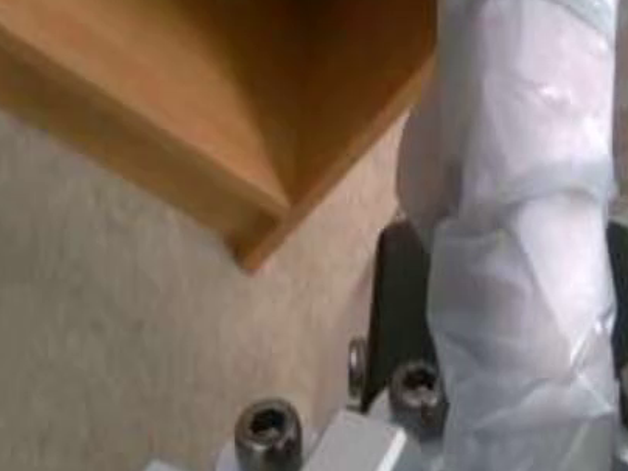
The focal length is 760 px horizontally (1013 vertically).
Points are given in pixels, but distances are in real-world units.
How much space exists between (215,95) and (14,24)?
0.421 ft

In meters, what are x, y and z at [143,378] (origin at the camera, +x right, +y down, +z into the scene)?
(-0.103, 0.066, 0.494)

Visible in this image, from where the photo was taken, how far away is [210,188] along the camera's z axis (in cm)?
53.5

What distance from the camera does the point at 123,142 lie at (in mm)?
510

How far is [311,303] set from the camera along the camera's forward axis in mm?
607

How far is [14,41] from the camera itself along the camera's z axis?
447mm

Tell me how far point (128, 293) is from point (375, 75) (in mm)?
190

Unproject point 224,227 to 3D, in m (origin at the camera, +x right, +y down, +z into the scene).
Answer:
(-0.062, -0.005, 0.560)

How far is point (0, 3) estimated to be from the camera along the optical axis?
1.462 ft

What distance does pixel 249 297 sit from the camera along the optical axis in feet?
1.868

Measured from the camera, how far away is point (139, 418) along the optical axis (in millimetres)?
483

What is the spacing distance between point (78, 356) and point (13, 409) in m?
0.044

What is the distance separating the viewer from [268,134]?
542mm

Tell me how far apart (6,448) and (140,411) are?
78 millimetres

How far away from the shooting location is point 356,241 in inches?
26.22

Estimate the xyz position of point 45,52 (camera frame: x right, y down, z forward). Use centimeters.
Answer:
(-15.0, -7.9, 45.3)
